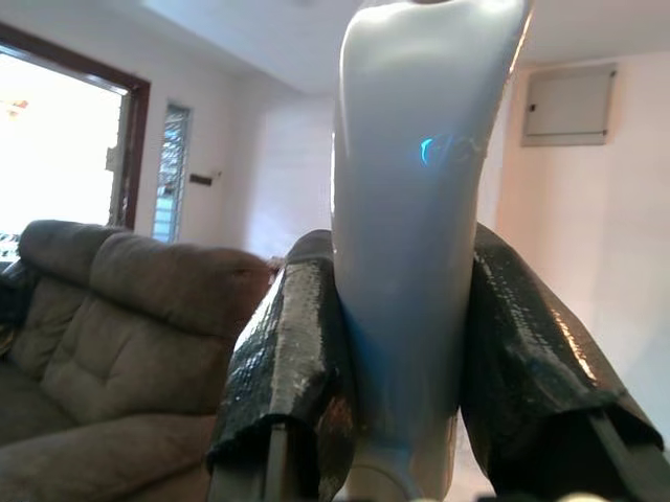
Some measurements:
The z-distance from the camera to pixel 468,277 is 0.060 m.
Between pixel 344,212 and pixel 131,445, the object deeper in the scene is pixel 131,445.
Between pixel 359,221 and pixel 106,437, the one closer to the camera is pixel 359,221.
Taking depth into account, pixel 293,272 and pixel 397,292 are 0.019 m apart.
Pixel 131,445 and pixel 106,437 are 0.062 m apart.
